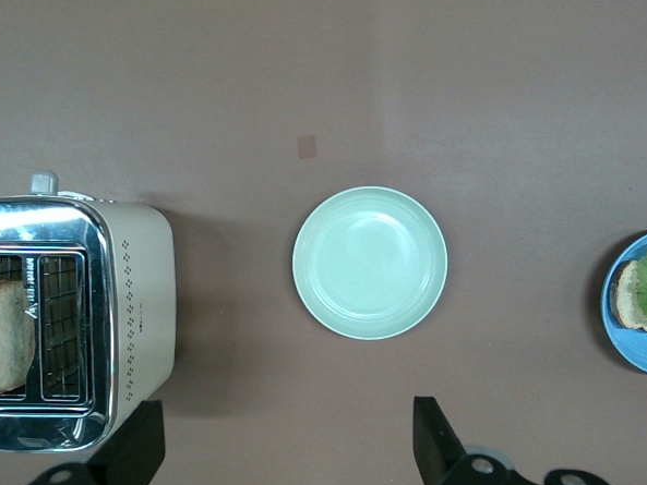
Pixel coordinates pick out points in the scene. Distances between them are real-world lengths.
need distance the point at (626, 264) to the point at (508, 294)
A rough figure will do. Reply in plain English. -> Around 15 cm, point to point.
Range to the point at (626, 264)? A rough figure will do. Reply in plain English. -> Around 55 cm.
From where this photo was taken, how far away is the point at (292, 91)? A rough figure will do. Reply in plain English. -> It's about 56 cm away.
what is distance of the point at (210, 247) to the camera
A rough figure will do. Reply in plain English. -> It's about 57 cm away.
